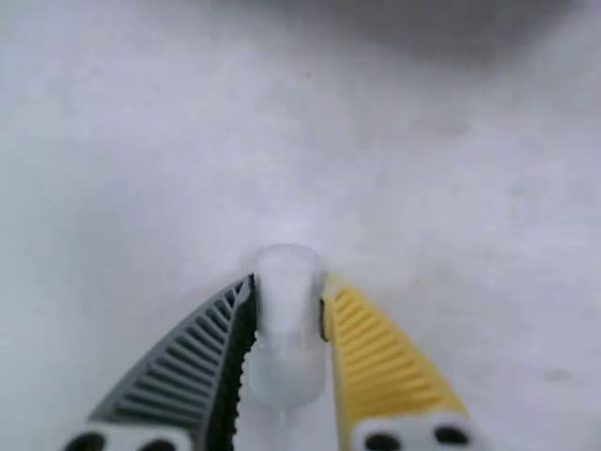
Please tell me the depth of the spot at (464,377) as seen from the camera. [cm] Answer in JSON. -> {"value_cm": 14.9}
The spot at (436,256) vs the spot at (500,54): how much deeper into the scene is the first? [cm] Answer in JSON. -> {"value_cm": 2.2}
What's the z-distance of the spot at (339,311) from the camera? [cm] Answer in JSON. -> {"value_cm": 11.6}
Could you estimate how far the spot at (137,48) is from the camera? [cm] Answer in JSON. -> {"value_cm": 11.7}
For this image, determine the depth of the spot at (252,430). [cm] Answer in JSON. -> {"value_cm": 16.3}
